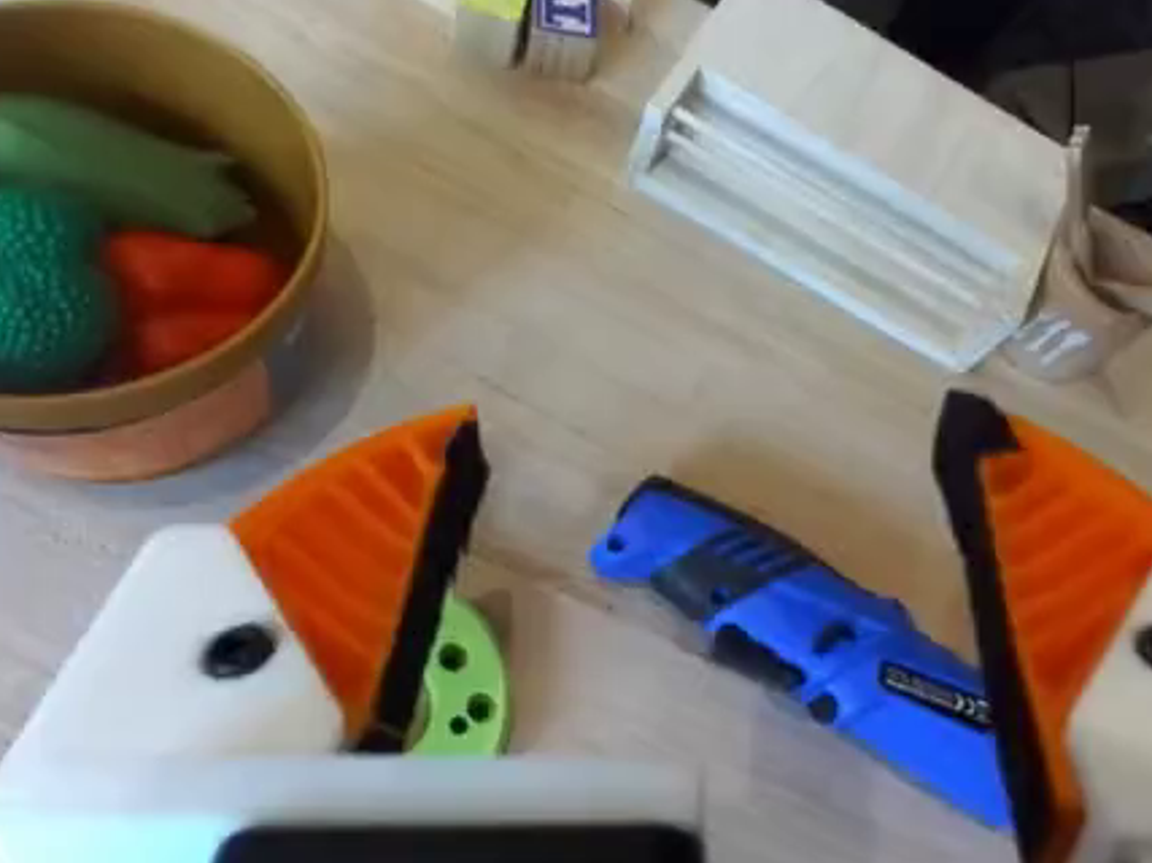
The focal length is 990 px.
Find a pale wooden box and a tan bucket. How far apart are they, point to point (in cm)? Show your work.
Pale wooden box: at (864, 176), depth ~ 43.4 cm
Tan bucket: at (130, 419), depth ~ 27.4 cm
Difference across the image ~ 25.4 cm
Depth difference = 43.4 - 27.4 = 16.0 cm
Total distance = sqrt(difference across the image**2 + depth difference**2) = sqrt(25.4**2 + 16.0**2) = 30.0 cm
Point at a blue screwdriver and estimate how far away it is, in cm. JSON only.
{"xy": [808, 635], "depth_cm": 34.2}
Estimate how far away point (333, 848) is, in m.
0.091
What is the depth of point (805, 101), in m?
0.439
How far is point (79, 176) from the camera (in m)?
0.307
